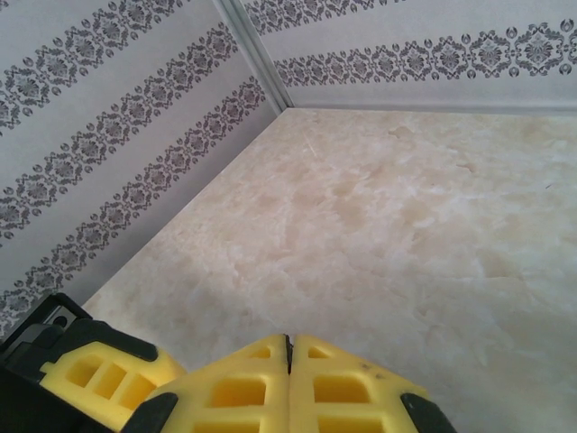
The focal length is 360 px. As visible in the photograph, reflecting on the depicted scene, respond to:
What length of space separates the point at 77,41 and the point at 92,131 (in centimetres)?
15.7

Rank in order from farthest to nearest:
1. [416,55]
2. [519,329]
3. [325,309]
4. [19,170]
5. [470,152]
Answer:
[19,170] > [416,55] > [470,152] > [325,309] > [519,329]

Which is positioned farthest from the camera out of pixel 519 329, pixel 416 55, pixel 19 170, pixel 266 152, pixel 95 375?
pixel 266 152

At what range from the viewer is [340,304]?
1.376ft

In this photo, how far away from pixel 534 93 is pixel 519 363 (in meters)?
0.39

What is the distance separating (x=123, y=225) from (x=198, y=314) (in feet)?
1.13

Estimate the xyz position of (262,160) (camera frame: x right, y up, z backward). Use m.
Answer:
(-0.055, 0.128, -0.755)

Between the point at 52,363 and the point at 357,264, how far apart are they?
1.202ft

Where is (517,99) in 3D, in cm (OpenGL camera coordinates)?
(33.7, 17.7, -51.6)

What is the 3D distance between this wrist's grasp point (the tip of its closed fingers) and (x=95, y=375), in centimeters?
7.5

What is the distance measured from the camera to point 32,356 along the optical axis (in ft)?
0.42

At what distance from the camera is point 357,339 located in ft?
1.24

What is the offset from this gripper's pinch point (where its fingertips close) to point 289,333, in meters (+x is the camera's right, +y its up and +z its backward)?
(0.001, -0.100, -0.331)

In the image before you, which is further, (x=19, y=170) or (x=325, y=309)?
(x=19, y=170)

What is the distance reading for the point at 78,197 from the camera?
68.7cm

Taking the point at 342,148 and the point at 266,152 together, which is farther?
the point at 266,152

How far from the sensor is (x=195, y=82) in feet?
2.55

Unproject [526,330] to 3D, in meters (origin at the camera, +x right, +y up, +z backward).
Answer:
(0.210, -0.097, -0.310)

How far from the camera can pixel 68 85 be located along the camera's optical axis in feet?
2.08

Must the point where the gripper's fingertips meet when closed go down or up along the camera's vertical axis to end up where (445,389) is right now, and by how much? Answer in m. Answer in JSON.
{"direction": "down", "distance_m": 0.113}

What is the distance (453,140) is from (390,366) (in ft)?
1.14

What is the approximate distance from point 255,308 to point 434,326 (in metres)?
0.23

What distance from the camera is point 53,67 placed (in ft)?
2.02

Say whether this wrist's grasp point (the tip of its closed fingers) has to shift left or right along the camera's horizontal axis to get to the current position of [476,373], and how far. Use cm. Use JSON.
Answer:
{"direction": "right", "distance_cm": 16.3}

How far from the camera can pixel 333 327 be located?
0.40m

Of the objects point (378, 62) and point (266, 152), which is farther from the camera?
point (266, 152)

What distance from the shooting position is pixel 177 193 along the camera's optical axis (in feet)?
2.67
